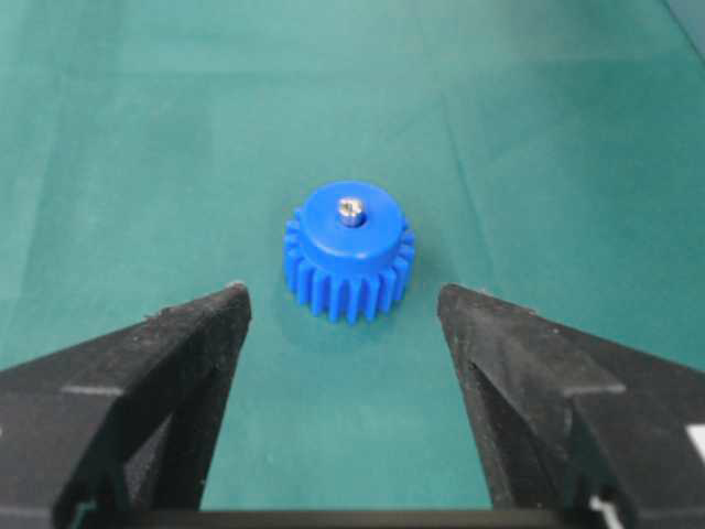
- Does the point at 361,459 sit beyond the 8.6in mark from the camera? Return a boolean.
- true
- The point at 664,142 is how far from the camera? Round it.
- approximately 46cm
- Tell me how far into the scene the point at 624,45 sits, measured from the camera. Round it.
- approximately 53cm
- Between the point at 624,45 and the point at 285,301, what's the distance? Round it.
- approximately 34cm
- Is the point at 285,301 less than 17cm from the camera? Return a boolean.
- false
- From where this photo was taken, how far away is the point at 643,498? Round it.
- approximately 7cm
